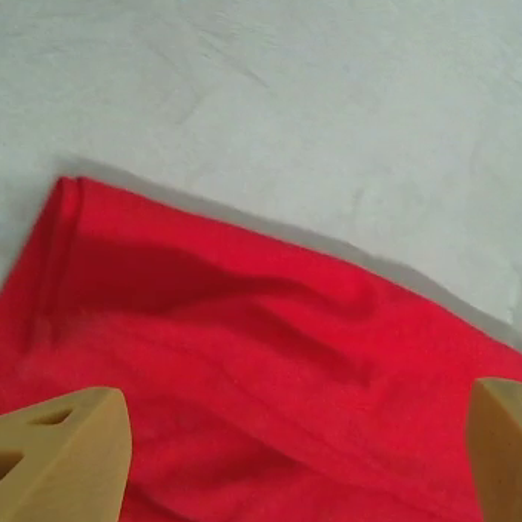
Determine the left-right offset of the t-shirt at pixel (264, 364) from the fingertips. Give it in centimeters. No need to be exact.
That's 1 cm left.
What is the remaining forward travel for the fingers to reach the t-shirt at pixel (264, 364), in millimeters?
The t-shirt at pixel (264, 364): 102 mm.
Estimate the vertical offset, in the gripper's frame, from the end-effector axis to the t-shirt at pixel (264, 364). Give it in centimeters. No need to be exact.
You'd move 8 cm down.
